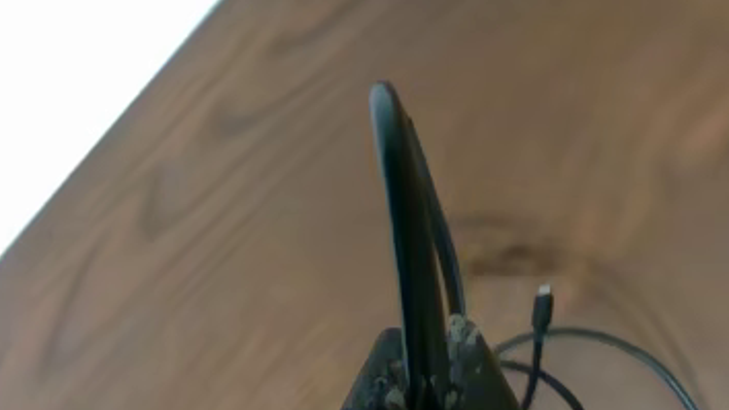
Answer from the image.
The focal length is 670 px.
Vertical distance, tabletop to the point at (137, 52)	3.3 cm
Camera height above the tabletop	41.8 cm
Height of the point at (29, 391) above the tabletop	0.0 cm
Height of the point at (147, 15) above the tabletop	4.7 cm
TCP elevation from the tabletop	32.3 cm
